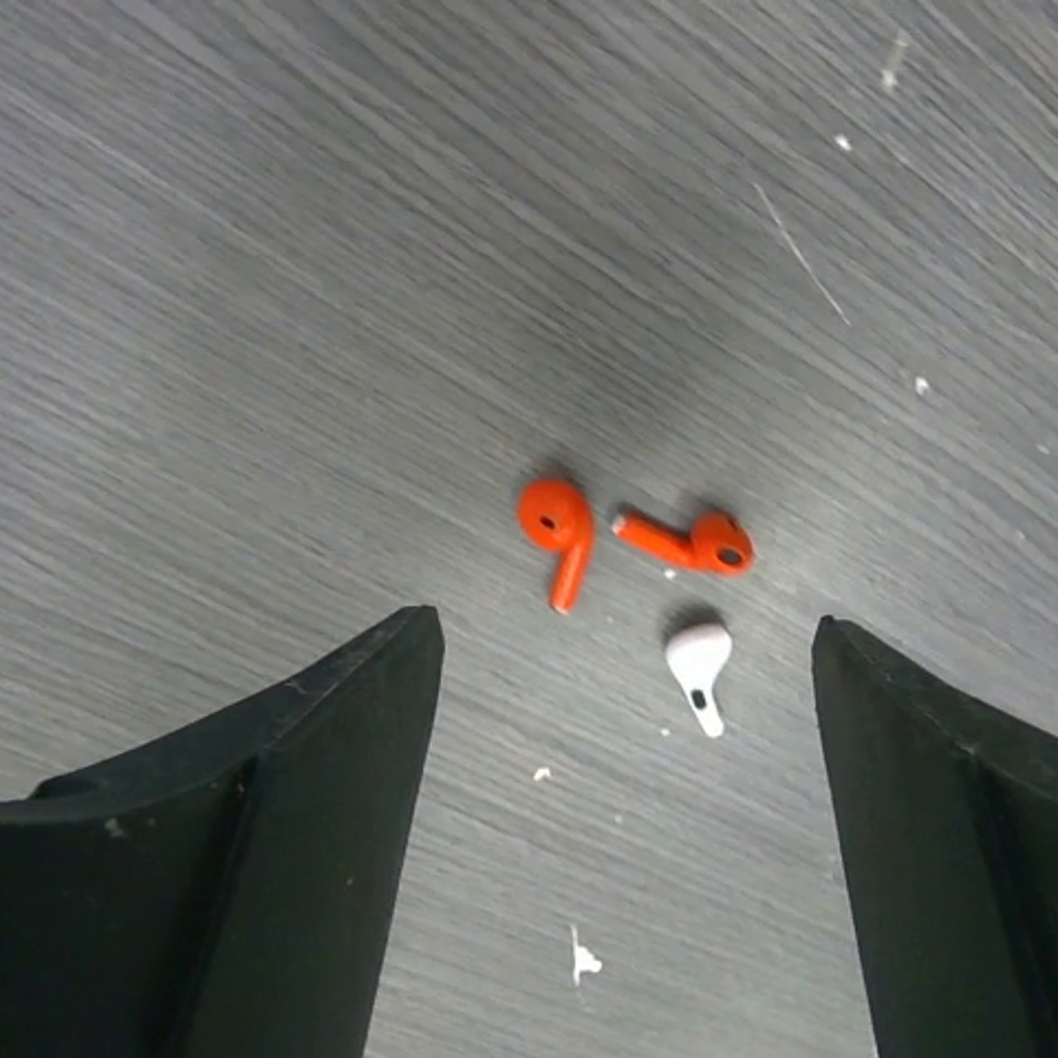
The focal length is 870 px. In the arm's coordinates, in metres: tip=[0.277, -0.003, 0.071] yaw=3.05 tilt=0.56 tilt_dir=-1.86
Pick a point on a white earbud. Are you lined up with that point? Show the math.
White earbud: at (695, 655)
Going straight down, the gripper lands at: (596, 531)
Offset right in the picture ≈ 0.023 m
Offset up in the picture ≈ -0.031 m
Picture right, in the arm's axes = (cos(yaw), sin(yaw)) = (cos(3.05), sin(3.05)) = (-0.996, 0.091)
Picture up, in the arm's axes = (-sin(yaw), cos(yaw)) = (-0.091, -0.996)
Move = offset right × picture right + offset up × picture up = 0.023 × (-0.996, 0.091) + (-0.031) × (-0.091, -0.996) = (-0.020, 0.033) m
Target = tip + move = (0.277, -0.003) + (-0.020, 0.033) = (0.257, 0.030) m
Length of the move = √((-0.020)² + 0.033²) = 0.039 m
Lined up (within 0.02 m)? 0.039 ≥ 0.02, so no
